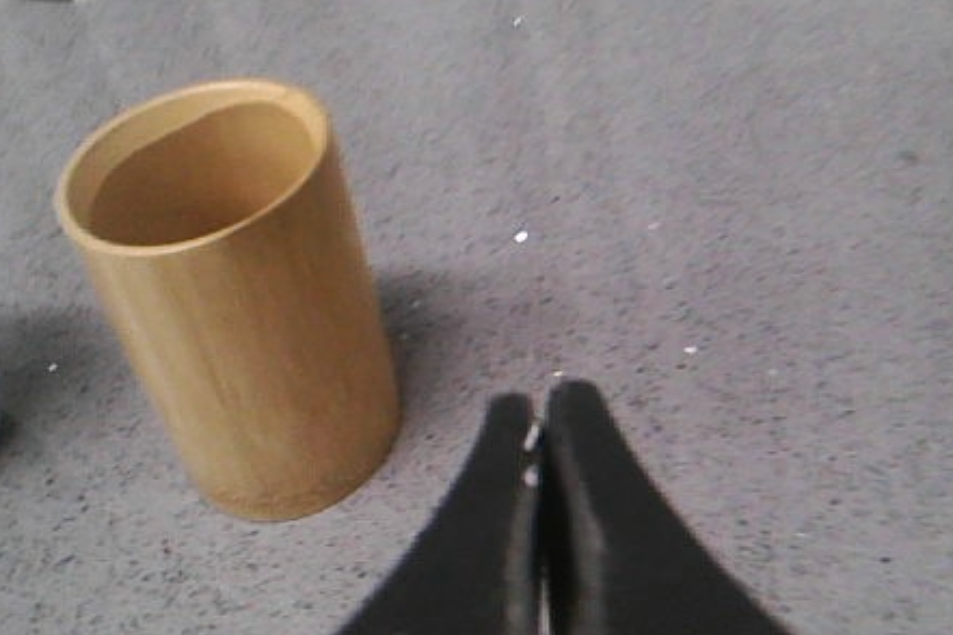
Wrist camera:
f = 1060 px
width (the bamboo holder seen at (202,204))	7.6 cm
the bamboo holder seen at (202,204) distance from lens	36.3 cm
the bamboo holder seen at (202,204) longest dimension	14.7 cm
